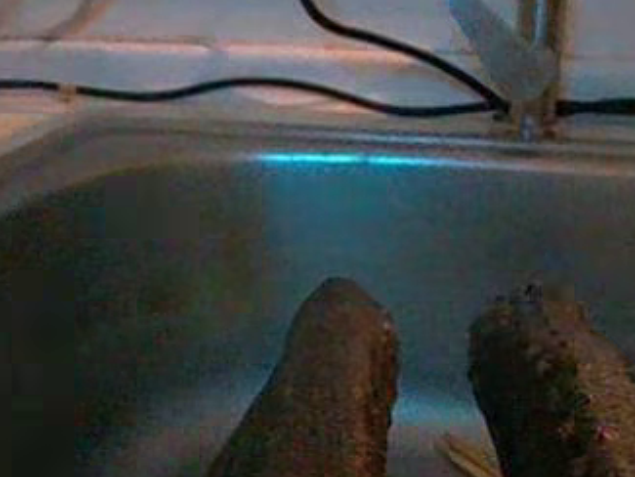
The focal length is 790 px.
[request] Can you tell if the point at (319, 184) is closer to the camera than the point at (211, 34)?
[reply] Yes.
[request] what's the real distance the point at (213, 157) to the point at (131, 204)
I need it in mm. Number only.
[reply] 50
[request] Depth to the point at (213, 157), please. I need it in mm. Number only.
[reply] 431
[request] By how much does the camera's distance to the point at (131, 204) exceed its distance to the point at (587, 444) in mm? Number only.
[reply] 348
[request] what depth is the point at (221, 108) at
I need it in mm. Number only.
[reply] 494
